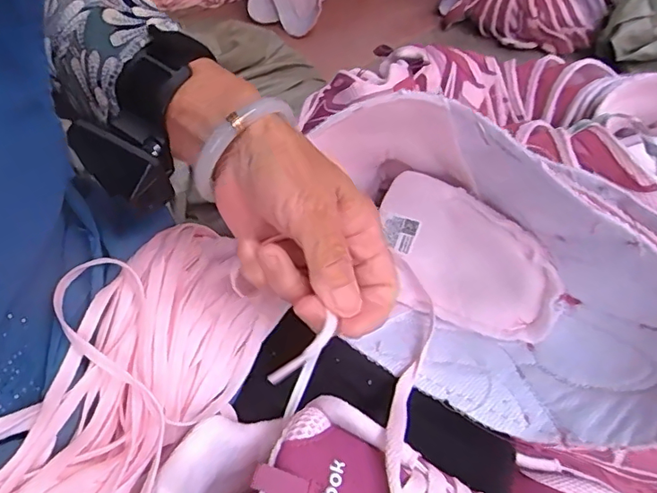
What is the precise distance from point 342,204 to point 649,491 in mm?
332

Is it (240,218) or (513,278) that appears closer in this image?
(240,218)

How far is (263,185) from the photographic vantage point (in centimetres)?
24.7

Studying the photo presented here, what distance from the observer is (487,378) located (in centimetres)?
29.2

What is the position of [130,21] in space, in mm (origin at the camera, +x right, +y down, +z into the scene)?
(-110, -124, 276)

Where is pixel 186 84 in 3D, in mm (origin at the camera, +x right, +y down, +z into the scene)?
(-76, -87, 271)

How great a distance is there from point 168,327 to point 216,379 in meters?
0.041

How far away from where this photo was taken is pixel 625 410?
0.254 meters

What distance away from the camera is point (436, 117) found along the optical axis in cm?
32.0

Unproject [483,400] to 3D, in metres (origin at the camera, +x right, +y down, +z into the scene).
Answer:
(0.080, 0.080, 0.283)

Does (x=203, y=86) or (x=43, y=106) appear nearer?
(x=43, y=106)

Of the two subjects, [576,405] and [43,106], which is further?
[576,405]

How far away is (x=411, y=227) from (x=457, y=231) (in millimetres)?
32

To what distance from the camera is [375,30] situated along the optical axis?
5.434ft

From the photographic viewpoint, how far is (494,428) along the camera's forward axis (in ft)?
0.909

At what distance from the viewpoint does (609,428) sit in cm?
25.2

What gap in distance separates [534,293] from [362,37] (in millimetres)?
1492

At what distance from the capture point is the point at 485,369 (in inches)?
11.65

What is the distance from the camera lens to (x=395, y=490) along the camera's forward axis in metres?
0.212

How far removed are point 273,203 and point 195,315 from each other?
3.91 inches

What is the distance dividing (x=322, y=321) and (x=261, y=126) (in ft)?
0.331

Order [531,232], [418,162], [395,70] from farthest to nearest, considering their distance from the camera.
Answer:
1. [395,70]
2. [418,162]
3. [531,232]

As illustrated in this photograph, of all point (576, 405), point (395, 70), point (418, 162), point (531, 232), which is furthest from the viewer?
point (395, 70)
